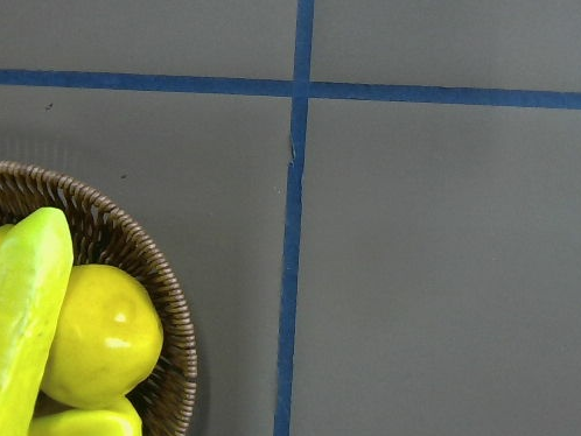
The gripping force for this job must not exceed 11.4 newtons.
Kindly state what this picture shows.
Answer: The picture shows part of a wicker basket with yellow and yellow-green fruit-like items on a grey surface crossed by blue tape.
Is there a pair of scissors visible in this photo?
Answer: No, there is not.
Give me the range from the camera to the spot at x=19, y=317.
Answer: 24.5 centimeters or so.
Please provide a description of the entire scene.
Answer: A brown woven basket holding yellow and yellow-green fruit-like items is partly visible at the lower left. It rests on a plain grey surface marked with crossing strips of blue tape. The right side of the surface holds no objects.
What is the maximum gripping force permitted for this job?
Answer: The maximum permitted gripping force is 11.4 newtons.
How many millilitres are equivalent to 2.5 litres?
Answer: A volume of 2.5 litres is equivalent to 2,500 millilitres.
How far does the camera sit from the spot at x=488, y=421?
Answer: Its depth is about 33.9 centimeters.
